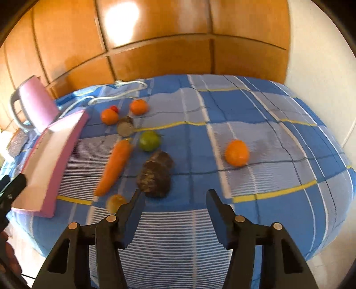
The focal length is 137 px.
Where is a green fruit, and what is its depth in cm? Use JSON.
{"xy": [149, 140], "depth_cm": 19.3}
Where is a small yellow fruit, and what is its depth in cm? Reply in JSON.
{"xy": [115, 202], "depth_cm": 13.5}
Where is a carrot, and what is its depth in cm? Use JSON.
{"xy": [115, 164], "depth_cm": 17.5}
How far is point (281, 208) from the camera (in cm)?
11.9
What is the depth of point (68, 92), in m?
0.448
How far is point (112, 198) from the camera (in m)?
0.138
